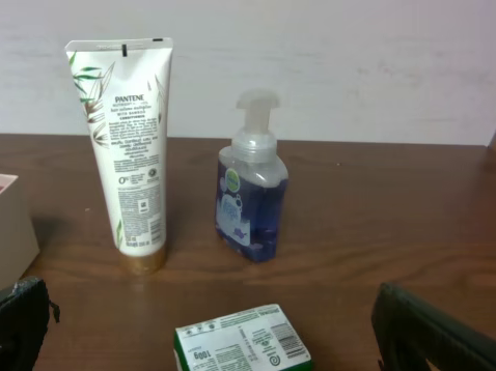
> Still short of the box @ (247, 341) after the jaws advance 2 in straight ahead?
Yep.
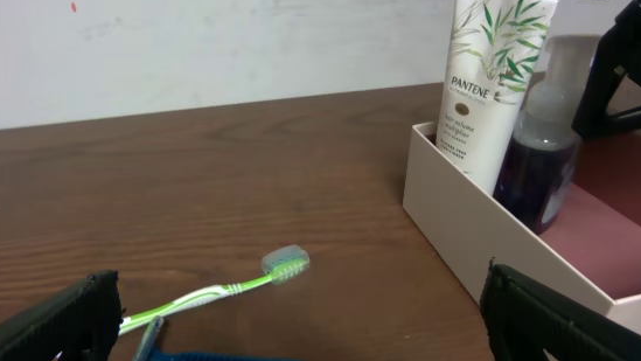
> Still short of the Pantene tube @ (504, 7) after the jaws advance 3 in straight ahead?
Yep.
